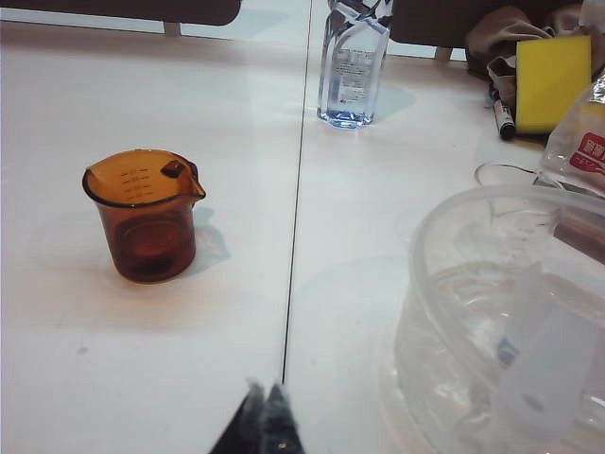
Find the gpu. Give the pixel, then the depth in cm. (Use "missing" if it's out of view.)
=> missing
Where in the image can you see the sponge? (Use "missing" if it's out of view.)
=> column 551, row 80
